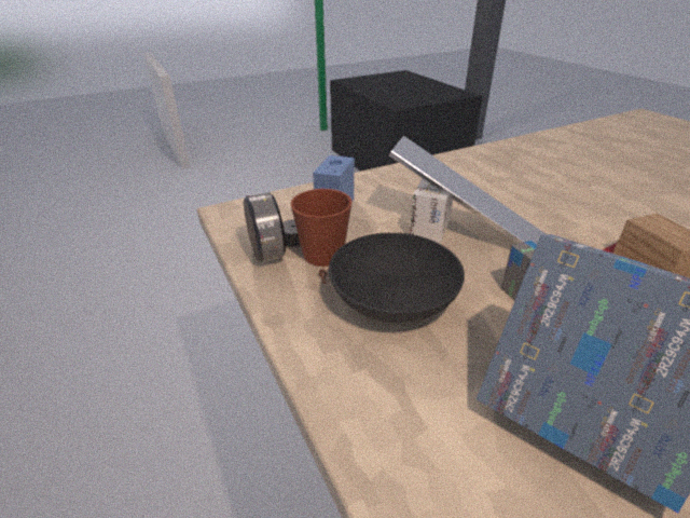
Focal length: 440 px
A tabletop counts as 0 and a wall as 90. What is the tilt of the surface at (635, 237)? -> 90 deg
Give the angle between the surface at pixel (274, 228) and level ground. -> 64 deg
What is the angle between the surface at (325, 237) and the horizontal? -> 82 deg
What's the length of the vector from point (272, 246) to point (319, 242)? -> 5.7 cm
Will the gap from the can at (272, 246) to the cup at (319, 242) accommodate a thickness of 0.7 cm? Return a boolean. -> true
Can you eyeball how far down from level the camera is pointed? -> 35 deg
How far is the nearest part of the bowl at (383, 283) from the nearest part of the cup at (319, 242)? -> 1.5 cm
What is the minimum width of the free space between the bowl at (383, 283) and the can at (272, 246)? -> 6.7 cm
